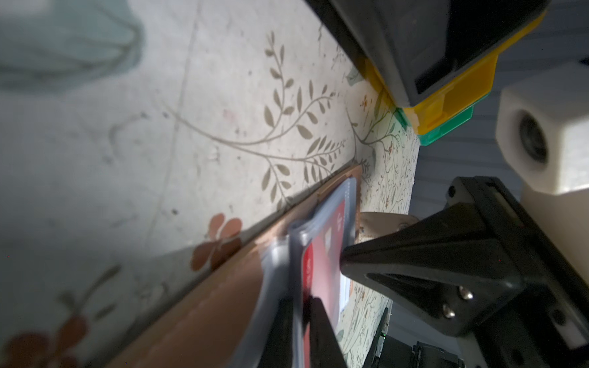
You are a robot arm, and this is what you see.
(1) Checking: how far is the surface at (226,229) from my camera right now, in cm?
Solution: approximately 6.5 cm
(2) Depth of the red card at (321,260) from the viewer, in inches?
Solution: approximately 4.2 in
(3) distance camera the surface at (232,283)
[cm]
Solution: approximately 6.6 cm
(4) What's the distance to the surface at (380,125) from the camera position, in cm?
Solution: approximately 20.0 cm
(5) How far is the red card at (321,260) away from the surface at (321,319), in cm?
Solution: approximately 3.1 cm
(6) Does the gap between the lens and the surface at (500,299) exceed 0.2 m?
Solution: no
